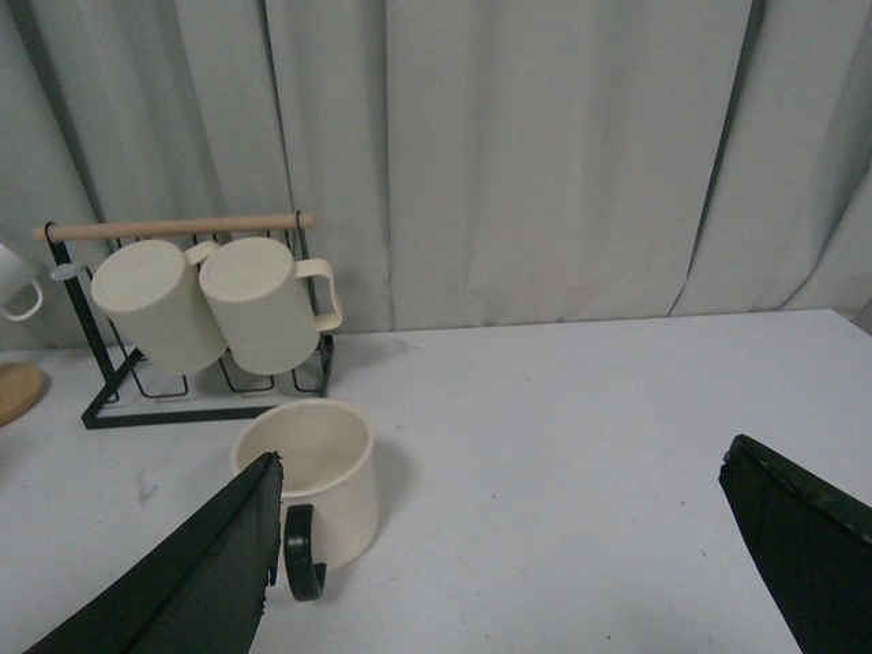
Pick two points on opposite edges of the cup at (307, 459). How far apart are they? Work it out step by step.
Real size ≈ 12.1 cm
Endpoints: (280, 404), (355, 557)
Size in the image = √((355 − 280)² + (557 − 404)²) = 170 px
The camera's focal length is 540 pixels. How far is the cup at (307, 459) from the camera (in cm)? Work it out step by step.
Distance from the camera = focal length × real size / size in the image = 540 × 12.1 / 170 = 38.4 cm
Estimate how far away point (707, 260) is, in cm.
61.1
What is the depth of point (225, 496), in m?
0.085
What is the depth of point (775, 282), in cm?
64.4
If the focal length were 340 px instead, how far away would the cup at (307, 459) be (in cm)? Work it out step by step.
Distance from the camera = focal length × real size / size in the image = 340 × 12.1 / 170 = 24.2 cm
